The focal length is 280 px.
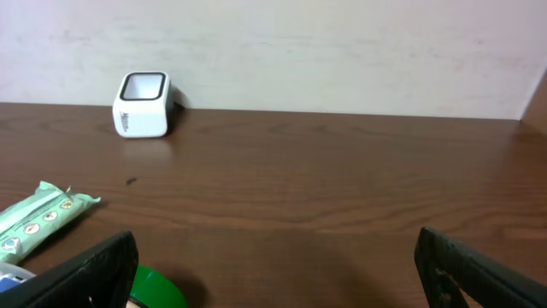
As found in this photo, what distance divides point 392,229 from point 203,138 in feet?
1.106

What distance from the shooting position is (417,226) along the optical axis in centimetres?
33.2

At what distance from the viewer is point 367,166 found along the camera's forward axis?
0.439m

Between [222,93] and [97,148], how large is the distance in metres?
0.258

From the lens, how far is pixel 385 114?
611 mm

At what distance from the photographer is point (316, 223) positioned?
0.331 m

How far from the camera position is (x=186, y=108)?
0.611 metres

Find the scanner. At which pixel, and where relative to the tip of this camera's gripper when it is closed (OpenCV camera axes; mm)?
[143, 92], offset (-227, -141, 396)

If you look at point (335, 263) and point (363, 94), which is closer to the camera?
point (335, 263)

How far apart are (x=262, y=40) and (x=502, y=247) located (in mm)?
481

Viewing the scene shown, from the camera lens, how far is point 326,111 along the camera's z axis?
609 millimetres

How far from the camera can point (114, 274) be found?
0.275ft

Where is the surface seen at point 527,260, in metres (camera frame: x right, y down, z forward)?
(0.274, 0.115, 0.294)

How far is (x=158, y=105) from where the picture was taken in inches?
18.45

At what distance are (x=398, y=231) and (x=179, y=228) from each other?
0.837 ft

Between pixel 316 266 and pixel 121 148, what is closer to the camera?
pixel 316 266

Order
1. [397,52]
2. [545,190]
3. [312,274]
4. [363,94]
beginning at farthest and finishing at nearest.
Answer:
[363,94] > [397,52] > [545,190] > [312,274]

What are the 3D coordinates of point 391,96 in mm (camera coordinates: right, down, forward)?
(257, -120, 588)
